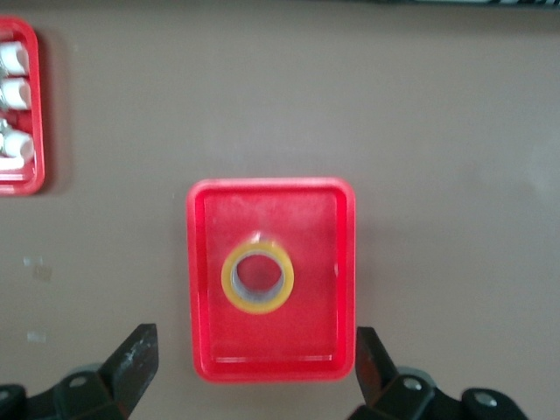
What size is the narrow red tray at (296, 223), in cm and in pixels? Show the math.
Actual size ≈ 33.1 cm
Opposite edges: (270, 178), (274, 379)
Apparent size = √((274 - 270)² + (379 - 178)²) = 201 px
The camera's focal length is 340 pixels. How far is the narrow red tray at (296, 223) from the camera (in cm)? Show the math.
Depth = focal length · actual size / apparent size = 340 · 33.1 / 201 = 56.0 cm
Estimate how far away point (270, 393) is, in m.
0.589
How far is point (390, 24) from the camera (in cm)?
54.0
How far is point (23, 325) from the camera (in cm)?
57.6
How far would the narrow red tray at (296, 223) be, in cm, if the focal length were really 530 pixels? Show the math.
Depth = focal length · actual size / apparent size = 530 · 33.1 / 201 = 87.3 cm
